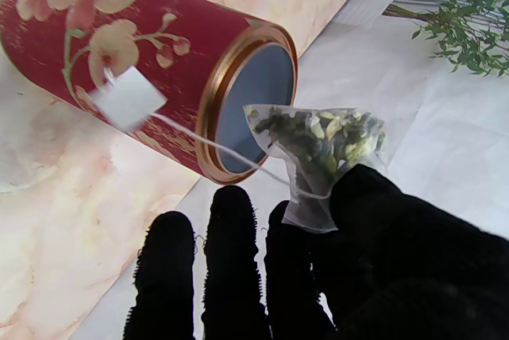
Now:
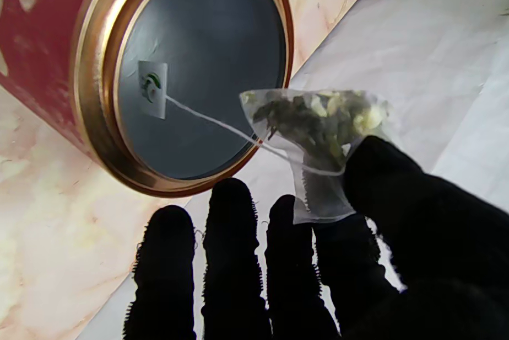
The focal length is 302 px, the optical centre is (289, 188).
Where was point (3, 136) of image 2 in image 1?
[41, 144]
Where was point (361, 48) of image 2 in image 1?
[321, 77]
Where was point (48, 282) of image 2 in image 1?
[54, 281]
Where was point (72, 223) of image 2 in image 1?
[81, 225]
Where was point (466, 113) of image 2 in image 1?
[406, 133]
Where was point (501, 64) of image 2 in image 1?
[430, 95]
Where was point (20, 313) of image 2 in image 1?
[27, 310]
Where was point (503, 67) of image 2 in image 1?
[431, 97]
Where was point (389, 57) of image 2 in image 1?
[344, 86]
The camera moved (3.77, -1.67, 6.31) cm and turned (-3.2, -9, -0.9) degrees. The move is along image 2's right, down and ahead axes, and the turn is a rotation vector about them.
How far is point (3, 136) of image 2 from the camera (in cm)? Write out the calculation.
Same point in image 1: (41, 144)
Lens distortion: small
Without the rotation = (41, 144) rotated by (3.2, 9, 0.9) degrees = (111, 129)
Parallax in x = 111 - 3 = 108 px
Pixels from centre = 111 - 289 = -178 px
Depth = (focal length * move right - pixels from centre * move ahead) / parallax = (302 * 3.77 - (-178) * 6.31) / 108 = (1138.54 - (-1123.18)) / 108 = 2261.72 / 108 = 20.9 cm
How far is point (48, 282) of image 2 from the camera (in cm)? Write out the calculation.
Same point in image 1: (54, 281)
Lens distortion: small
Without the rotation = (54, 281) rotated by (3.2, 9, 0.9) degrees = (124, 252)
Parallax in x = 124 - 48 = 76 px
Pixels from centre = 124 - 289 = -165 px
Depth = (focal length * move right - pixels from centre * move ahead) / parallax = (302 * 3.77 - (-165) * 6.31) / 76 = (1138.54 - (-1041.15)) / 76 = 2179.69 / 76 = 28.7 cm
